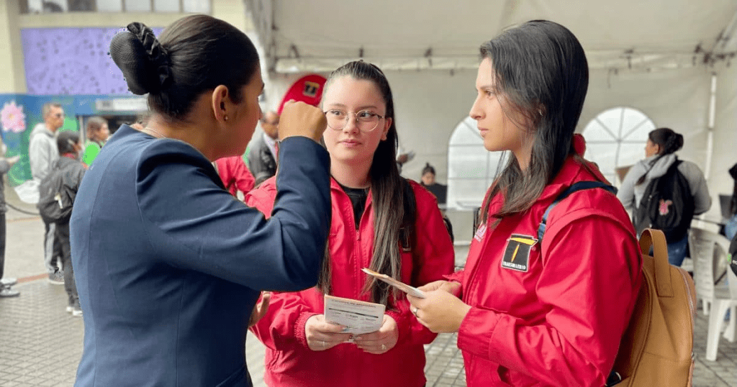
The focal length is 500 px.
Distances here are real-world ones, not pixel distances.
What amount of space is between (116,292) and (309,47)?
19.7 ft

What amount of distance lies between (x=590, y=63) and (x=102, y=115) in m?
14.4

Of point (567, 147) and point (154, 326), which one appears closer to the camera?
point (154, 326)

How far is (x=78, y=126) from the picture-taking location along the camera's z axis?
15750 mm

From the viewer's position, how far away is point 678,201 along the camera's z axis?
4980 mm

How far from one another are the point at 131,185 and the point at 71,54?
17.9 m

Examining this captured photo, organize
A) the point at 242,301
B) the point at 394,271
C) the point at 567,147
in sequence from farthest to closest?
1. the point at 394,271
2. the point at 567,147
3. the point at 242,301

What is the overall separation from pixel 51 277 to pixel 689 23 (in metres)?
8.73

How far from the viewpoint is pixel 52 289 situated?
6.47 metres

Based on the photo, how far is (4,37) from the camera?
609 inches

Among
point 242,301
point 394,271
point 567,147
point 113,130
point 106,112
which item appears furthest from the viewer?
point 106,112

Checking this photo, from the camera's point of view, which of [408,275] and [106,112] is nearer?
[408,275]

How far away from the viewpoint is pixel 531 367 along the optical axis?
112cm

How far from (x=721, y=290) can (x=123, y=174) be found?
17.2ft

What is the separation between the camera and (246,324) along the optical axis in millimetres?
1110

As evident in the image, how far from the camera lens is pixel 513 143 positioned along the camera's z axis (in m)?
1.30

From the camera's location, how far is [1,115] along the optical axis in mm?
15516

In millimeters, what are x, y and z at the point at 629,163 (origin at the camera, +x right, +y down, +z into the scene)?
(4029, -466, 7754)

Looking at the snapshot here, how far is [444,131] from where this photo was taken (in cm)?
755

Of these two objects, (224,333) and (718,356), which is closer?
(224,333)

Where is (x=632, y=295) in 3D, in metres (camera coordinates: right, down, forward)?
(0.59, 0.23, 1.13)

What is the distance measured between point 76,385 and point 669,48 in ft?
25.4

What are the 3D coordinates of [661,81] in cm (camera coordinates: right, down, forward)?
(422, -162, 722)
